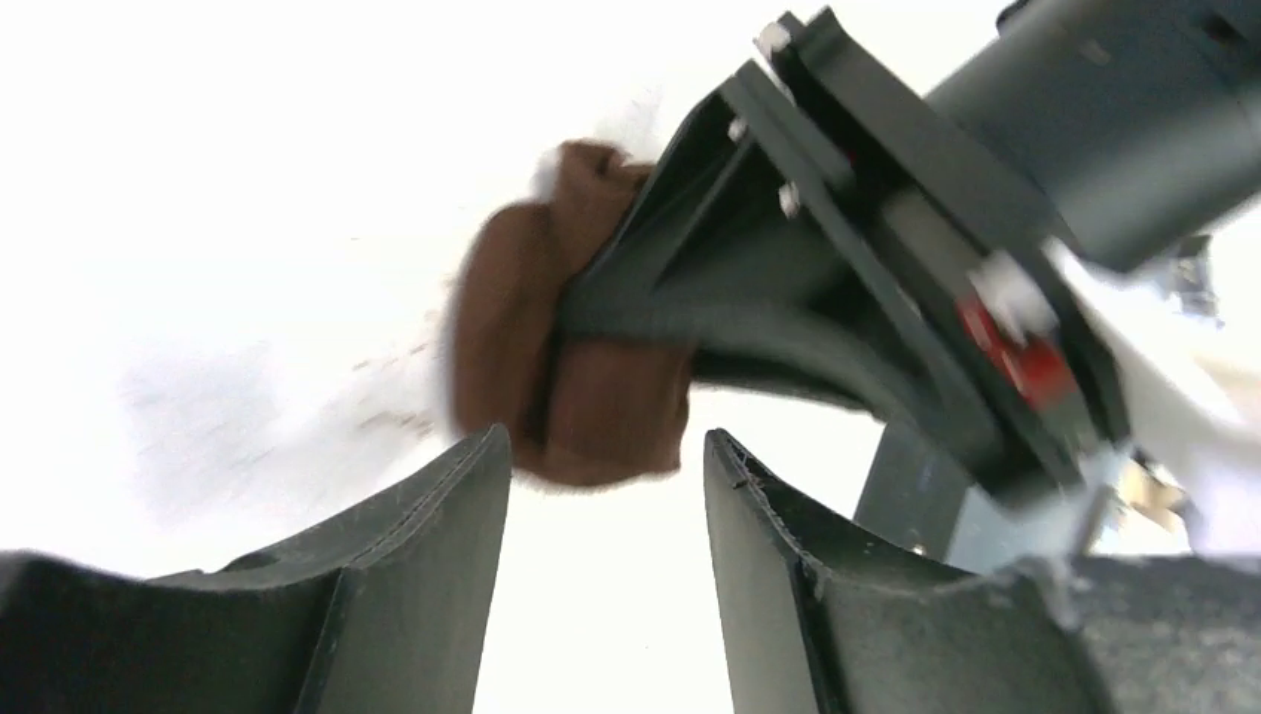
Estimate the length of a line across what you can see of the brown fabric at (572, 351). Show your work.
Physical size: about 10.3 cm
Edges: (572, 142), (572, 485)
Apparent size = 485 - 142 = 343 px
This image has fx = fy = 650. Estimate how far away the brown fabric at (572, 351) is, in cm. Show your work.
Depth = focal length * physical size / apparent size = 650 * 10.3 / 343 = 19.5 cm
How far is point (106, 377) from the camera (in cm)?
13.7
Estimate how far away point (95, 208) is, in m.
0.132
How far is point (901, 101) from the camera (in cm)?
11.8
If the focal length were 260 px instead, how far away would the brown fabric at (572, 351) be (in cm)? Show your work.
Depth = focal length * physical size / apparent size = 260 * 10.3 / 343 = 7.8 cm
